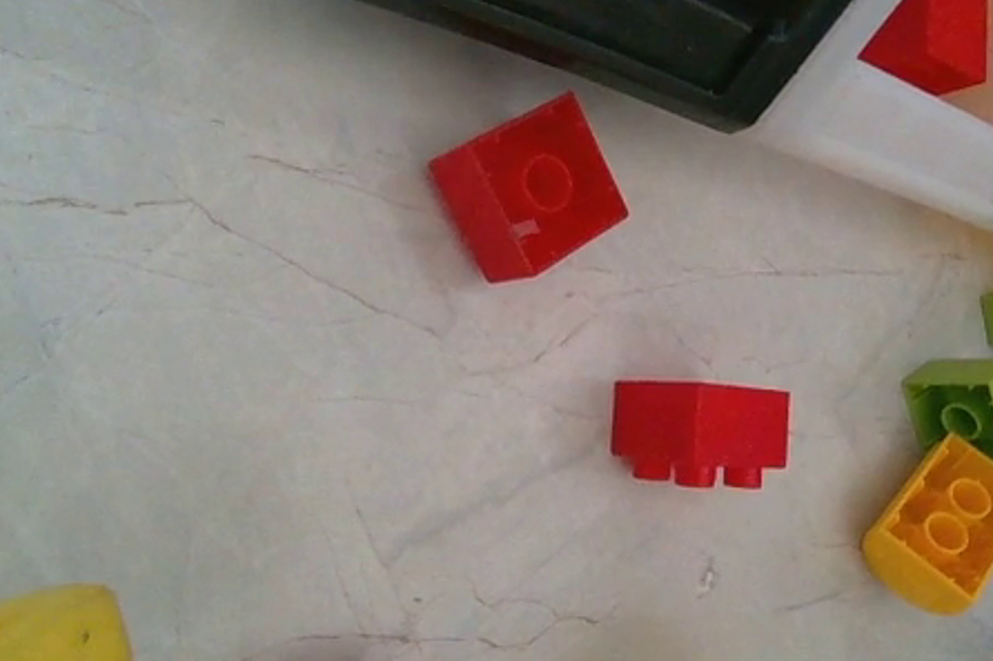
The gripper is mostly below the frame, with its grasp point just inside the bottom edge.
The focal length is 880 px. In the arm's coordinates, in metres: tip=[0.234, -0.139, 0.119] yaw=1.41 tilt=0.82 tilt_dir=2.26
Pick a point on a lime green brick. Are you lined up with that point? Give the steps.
Lime green brick: at (971, 397)
Spot straight below the gripper: (264, 527)
Error right in the image ≈ 0.215 m
Error up in the image ≈ 0.026 m
Image right, in the arm's axes = (cos(yaw), sin(yaw)) = (cos(1.41), sin(1.41)) = (0.160, 0.987)
Image up, in the arm's axes = (-sin(yaw), cos(yaw)) = (-0.987, 0.160)
Move = error right * image right + error up * image up = 0.215 * (0.160, 0.987) + 0.026 * (-0.987, 0.160) = (0.009, 0.216) m
New position = tip + move = (0.234, -0.139) + (0.009, 0.216) = (0.243, 0.077) m
Distance to move = sqrt(0.009^2 + 0.216^2) = 0.216 m
Lined up (within 0.02 m)? 0.216 >= 0.02, so no
